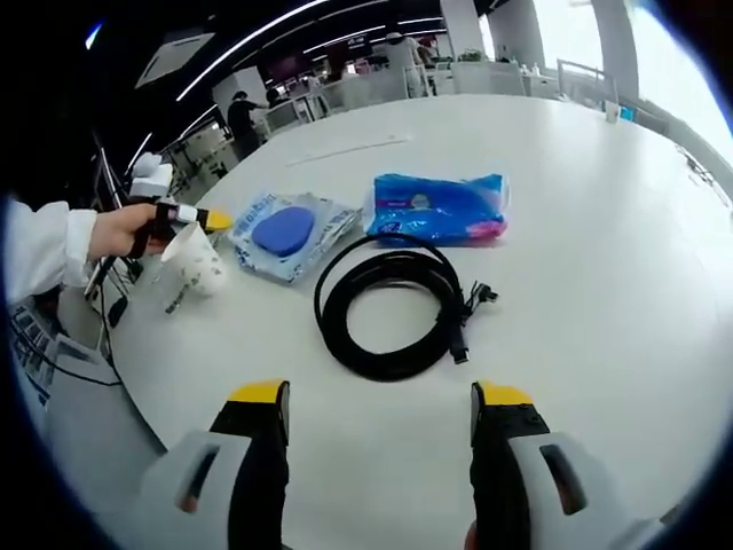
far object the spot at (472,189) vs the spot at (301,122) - the spot at (301,122)
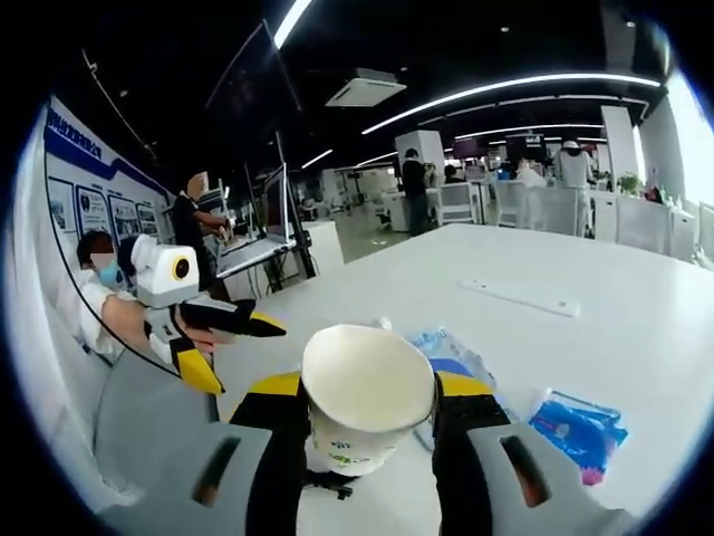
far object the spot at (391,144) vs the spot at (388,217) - the spot at (391,144)
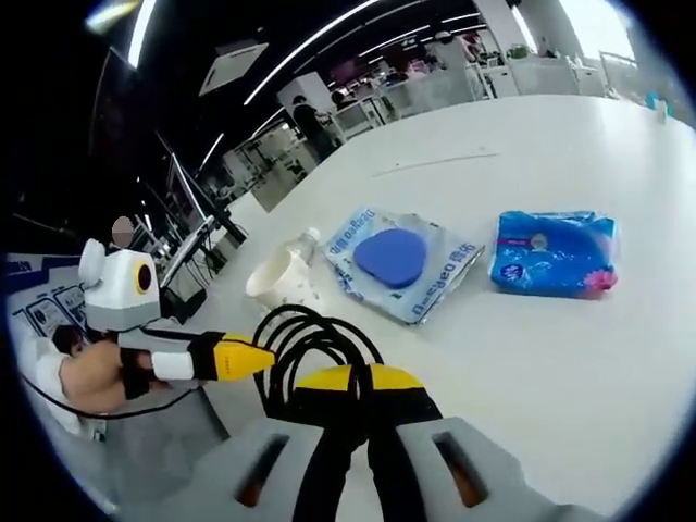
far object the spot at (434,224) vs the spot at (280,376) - the spot at (434,224)
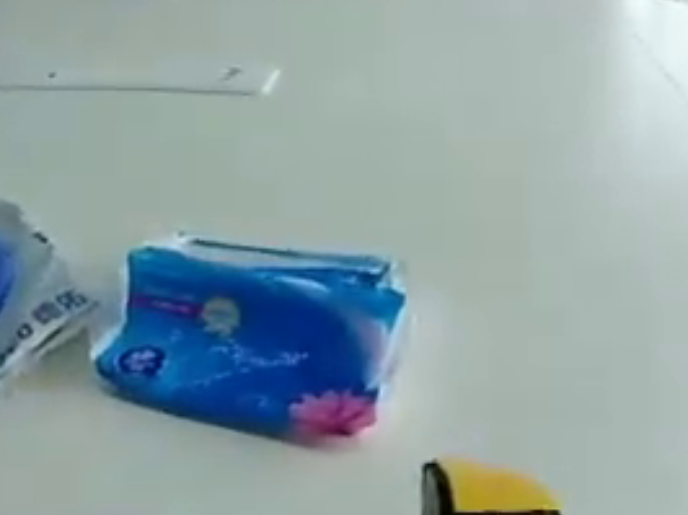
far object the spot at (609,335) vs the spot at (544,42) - the spot at (544,42)
